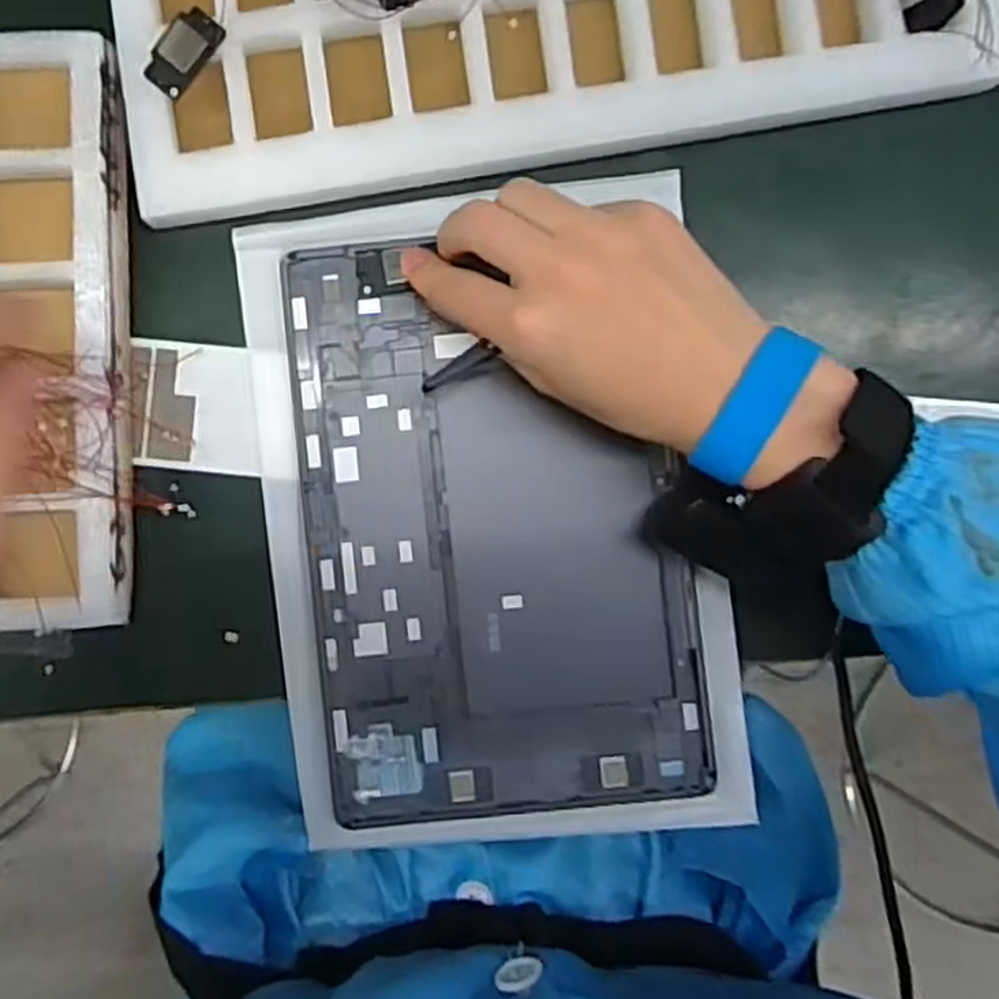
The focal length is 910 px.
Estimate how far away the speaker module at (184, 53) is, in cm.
39.1
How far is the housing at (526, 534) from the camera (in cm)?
40.4
